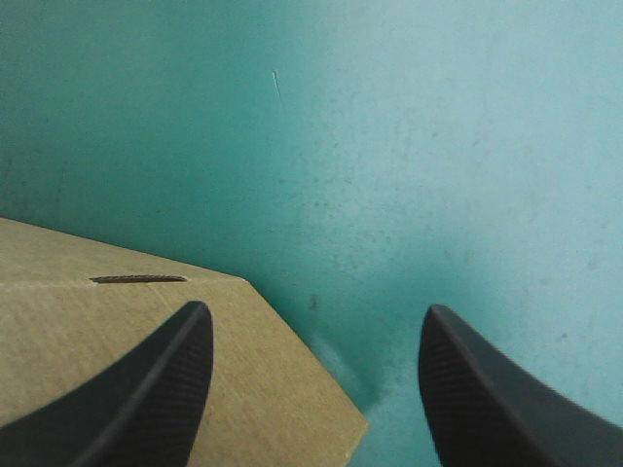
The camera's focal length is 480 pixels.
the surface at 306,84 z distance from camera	29.8 cm
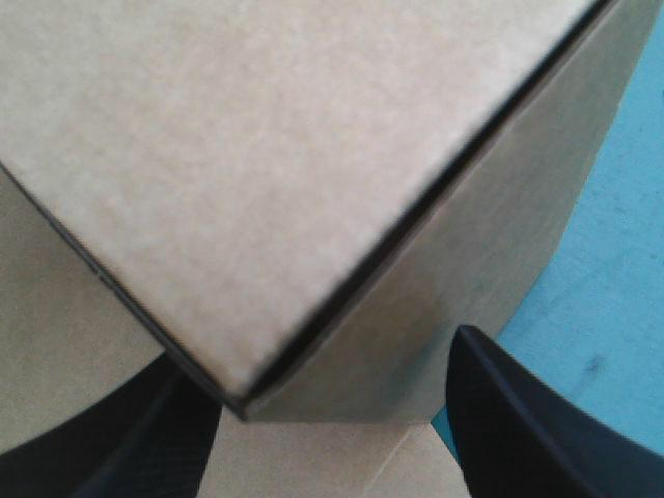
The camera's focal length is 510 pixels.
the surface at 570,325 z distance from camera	23.8 cm
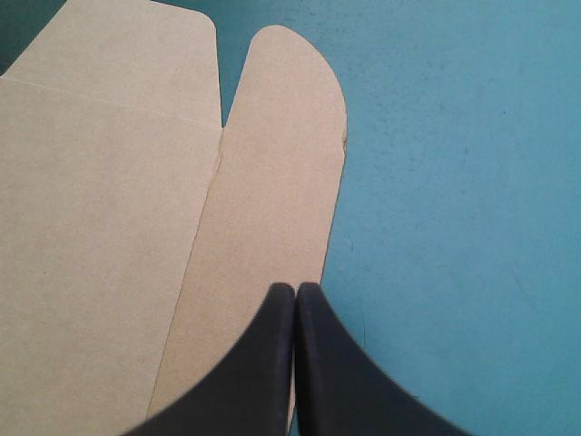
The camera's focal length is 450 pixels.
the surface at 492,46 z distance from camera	36.3 cm
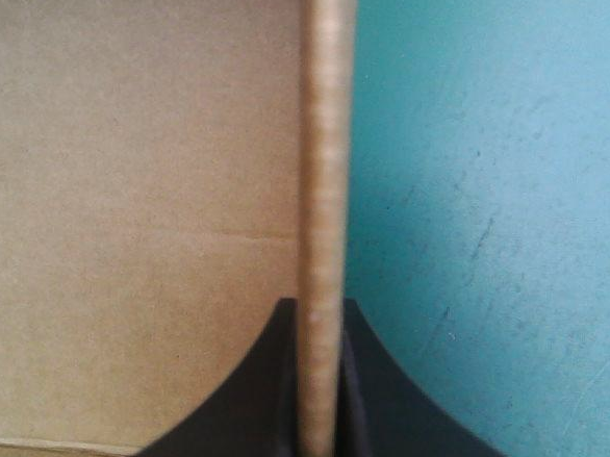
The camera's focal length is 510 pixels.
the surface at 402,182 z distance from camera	29.9 cm
